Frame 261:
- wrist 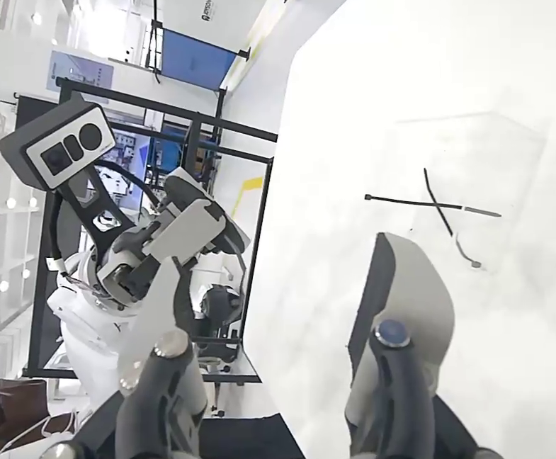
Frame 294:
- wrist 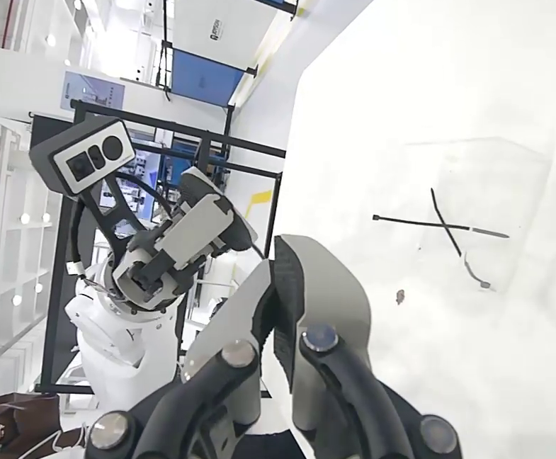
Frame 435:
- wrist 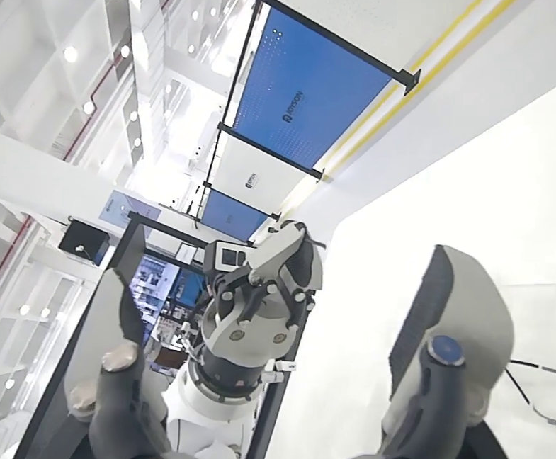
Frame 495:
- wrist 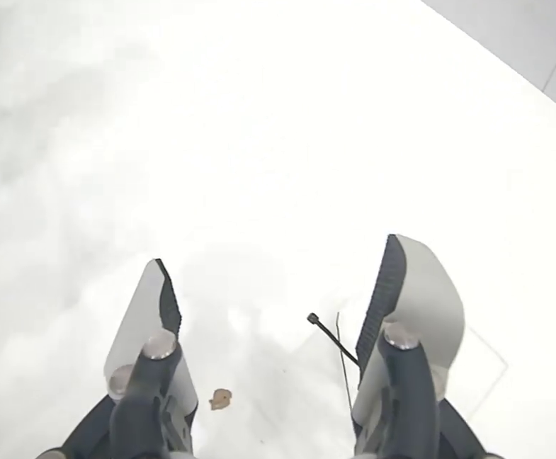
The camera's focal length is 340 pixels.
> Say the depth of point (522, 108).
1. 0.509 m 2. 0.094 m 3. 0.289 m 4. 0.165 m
3
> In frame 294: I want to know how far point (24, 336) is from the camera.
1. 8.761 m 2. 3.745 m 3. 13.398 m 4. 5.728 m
2
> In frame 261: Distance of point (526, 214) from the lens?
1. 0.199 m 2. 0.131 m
1
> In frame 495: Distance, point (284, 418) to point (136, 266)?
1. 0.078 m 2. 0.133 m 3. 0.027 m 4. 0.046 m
2
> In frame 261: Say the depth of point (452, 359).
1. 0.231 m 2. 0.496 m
1
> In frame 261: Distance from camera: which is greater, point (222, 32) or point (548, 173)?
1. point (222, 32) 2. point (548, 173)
1
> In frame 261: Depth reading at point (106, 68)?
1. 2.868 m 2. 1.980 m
2
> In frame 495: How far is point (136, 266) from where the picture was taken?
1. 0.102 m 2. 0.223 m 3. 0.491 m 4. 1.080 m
2
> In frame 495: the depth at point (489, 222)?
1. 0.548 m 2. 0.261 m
2
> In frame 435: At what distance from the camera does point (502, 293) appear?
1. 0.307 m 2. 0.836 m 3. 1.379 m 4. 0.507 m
1
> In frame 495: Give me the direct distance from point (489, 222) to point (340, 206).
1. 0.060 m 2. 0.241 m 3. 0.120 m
3
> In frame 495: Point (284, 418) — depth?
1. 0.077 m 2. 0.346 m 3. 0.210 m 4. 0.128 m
3
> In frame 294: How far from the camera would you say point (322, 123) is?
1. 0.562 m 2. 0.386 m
1
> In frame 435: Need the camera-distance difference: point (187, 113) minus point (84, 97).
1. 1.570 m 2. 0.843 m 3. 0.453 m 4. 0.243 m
3
